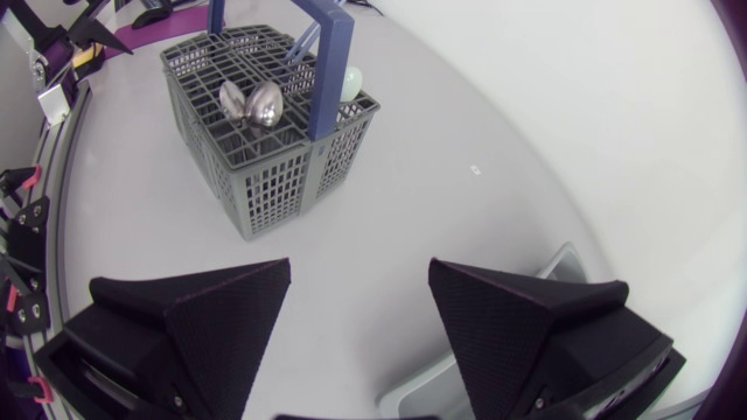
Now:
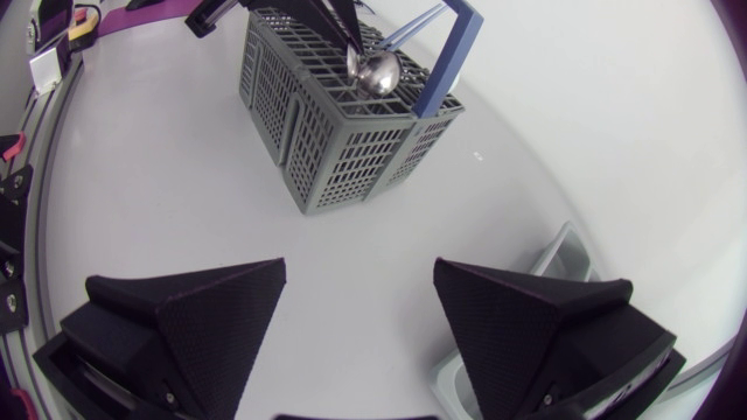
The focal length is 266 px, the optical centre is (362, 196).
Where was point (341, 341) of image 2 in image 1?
[299, 358]
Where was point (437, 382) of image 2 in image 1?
[379, 407]
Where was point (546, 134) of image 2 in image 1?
[557, 141]
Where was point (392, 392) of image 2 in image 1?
[344, 408]
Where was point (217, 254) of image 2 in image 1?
hidden
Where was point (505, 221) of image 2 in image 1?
[497, 241]
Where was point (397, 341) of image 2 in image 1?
[353, 363]
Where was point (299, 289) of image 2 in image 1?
hidden
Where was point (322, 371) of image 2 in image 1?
[280, 382]
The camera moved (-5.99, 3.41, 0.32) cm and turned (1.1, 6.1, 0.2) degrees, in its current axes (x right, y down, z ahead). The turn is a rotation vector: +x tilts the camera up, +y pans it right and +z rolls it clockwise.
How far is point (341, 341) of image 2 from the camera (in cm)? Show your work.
Match in image 1: (299, 358)
Lens distortion: too large to triangulate
Depth ≈ 18.8 cm
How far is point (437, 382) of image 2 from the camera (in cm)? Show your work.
Match in image 1: (379, 407)
Lens distortion: too large to triangulate
Depth ≈ 16.1 cm
